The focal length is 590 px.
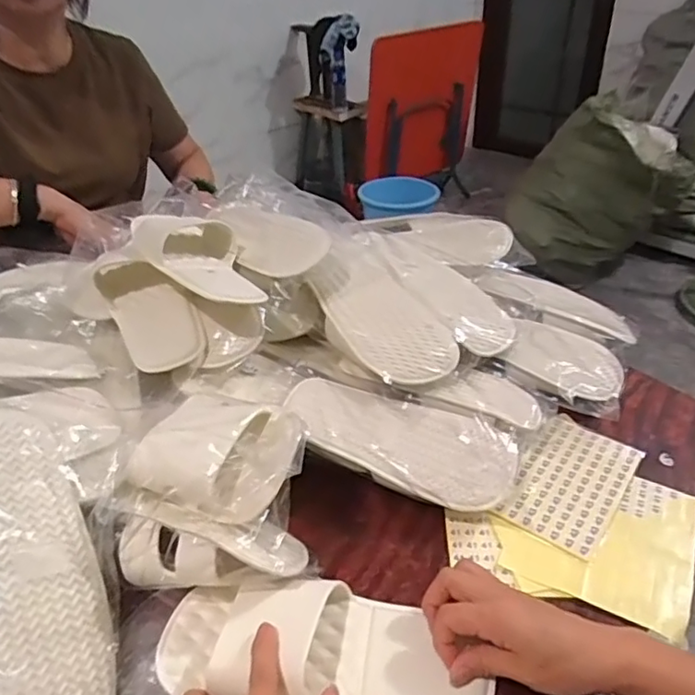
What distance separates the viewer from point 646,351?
1972 millimetres

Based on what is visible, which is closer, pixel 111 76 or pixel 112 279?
pixel 112 279

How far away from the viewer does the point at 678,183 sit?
2.145m

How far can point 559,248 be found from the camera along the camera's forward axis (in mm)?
2209

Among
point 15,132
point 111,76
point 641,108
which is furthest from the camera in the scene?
point 641,108

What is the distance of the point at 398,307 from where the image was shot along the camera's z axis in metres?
0.693

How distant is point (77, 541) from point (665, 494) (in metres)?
0.559

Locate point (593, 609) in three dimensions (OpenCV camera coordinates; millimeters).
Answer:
(210, 224, 502)

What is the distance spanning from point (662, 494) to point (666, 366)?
4.972 ft

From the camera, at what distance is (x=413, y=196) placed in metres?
2.375

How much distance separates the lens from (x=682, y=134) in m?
2.162

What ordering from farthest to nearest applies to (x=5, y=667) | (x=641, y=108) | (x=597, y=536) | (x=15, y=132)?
(x=641, y=108) → (x=15, y=132) → (x=597, y=536) → (x=5, y=667)

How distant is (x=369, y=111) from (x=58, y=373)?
2.369 metres

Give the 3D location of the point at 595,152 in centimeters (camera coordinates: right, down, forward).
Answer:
(86.9, -68.2, 205.5)

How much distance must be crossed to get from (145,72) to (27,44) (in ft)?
0.682

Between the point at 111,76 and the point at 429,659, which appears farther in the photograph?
the point at 111,76

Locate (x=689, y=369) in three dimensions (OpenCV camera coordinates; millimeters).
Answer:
(1121, 71, 1928)

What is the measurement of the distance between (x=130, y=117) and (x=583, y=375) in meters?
0.912

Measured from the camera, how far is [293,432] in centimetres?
50.0

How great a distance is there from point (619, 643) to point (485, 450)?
20.5 centimetres

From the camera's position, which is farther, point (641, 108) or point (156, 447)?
point (641, 108)

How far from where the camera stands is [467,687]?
44.5cm

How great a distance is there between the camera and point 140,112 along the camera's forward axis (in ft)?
3.586
